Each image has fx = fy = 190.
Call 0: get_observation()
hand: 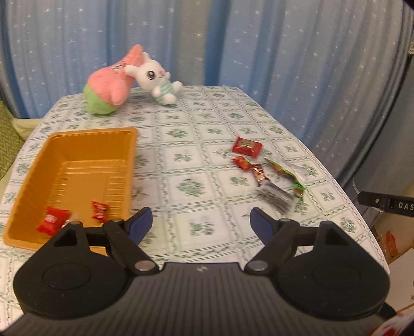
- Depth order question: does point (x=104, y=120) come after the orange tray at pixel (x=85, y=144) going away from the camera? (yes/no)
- yes
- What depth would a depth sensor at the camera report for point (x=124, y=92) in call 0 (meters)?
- roughly 0.47 m
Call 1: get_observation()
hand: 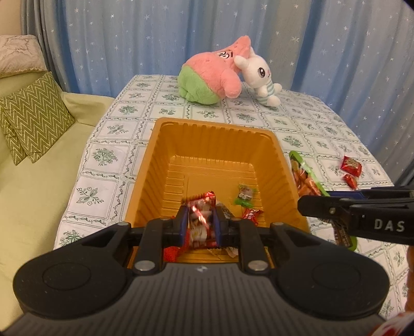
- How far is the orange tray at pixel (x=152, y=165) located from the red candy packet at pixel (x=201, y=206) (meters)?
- roughly 0.13 m
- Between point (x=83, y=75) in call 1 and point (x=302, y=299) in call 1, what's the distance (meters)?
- roughly 1.30 m
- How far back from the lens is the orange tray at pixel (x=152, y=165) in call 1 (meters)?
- roughly 0.26 m
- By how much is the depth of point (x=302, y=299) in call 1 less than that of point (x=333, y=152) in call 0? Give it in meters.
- 1.08 m
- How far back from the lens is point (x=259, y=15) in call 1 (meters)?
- roughly 0.60 m
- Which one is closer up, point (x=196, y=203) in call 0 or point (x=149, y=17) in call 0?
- point (x=196, y=203) in call 0
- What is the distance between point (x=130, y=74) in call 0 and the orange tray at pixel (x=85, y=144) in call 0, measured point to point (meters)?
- roughly 0.27 m
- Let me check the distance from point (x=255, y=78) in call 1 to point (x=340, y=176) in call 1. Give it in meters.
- roughly 0.34 m
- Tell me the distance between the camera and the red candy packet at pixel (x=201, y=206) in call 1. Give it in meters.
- roughly 0.15 m
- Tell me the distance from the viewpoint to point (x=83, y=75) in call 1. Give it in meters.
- roughly 0.94 m
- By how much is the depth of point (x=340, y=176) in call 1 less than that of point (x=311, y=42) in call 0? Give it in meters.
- 0.31 m
